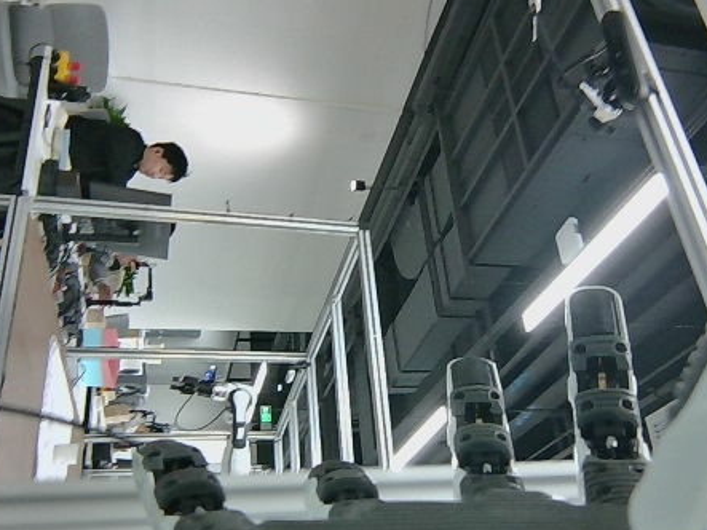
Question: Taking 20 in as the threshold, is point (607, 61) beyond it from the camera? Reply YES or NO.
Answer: YES

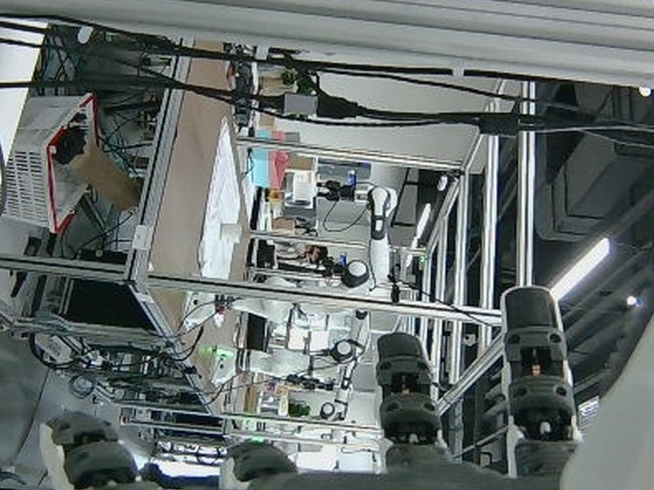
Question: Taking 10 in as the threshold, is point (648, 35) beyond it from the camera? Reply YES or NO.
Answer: YES

